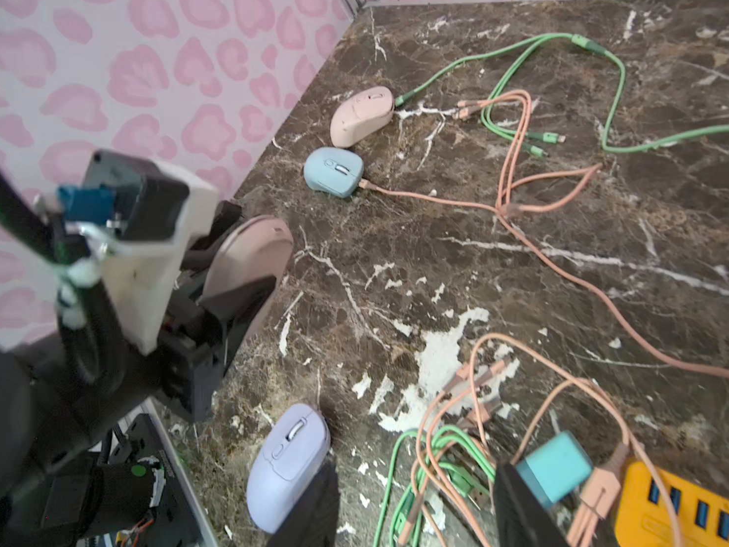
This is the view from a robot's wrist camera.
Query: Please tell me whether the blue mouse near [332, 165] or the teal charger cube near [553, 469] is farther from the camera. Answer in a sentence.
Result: In terms of distance to the camera, between the blue mouse near [332, 165] and the teal charger cube near [553, 469] the larger belongs to the blue mouse.
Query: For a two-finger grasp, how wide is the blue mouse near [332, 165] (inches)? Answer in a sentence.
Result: The width across the blue mouse near [332, 165] works out to 2.3 inches.
